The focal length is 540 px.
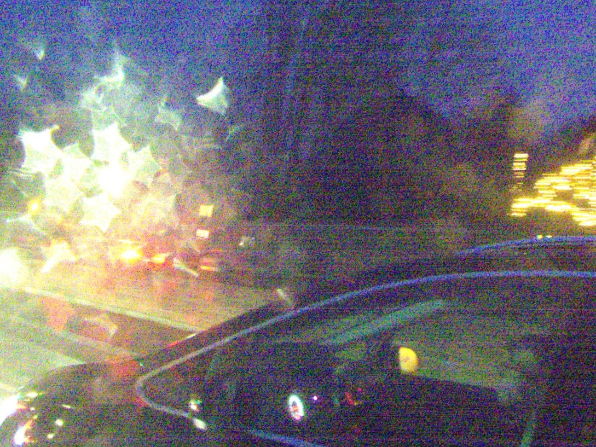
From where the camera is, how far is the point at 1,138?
21.3 meters

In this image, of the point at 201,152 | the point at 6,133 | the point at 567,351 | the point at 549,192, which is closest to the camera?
the point at 567,351

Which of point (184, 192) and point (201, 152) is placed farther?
point (184, 192)

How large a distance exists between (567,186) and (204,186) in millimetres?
53813

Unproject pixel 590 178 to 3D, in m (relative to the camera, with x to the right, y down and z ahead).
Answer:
(7.08, -1.01, 13.84)

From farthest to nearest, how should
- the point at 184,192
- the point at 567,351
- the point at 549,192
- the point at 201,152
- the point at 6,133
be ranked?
1. the point at 184,192
2. the point at 201,152
3. the point at 6,133
4. the point at 549,192
5. the point at 567,351

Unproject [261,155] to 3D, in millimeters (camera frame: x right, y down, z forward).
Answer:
(-2049, -3454, 29227)

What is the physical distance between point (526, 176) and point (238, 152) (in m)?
21.0

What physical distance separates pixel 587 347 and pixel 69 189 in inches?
2296

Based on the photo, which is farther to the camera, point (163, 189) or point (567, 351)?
point (163, 189)

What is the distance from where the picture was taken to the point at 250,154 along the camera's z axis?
27388 mm

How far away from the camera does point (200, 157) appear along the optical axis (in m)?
33.0

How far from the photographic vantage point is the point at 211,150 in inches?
1235

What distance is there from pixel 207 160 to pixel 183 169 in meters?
30.8

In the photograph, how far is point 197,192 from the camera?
62553 mm

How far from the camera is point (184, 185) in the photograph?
6302 centimetres

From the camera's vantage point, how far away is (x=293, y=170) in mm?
29307

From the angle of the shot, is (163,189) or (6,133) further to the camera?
(163,189)

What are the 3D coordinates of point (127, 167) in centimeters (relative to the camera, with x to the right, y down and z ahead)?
(-1441, -447, 4487)

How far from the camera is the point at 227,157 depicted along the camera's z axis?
33.4 meters

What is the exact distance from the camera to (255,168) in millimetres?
26337

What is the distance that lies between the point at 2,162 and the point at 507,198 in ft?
61.2

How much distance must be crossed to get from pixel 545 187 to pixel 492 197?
1341 millimetres
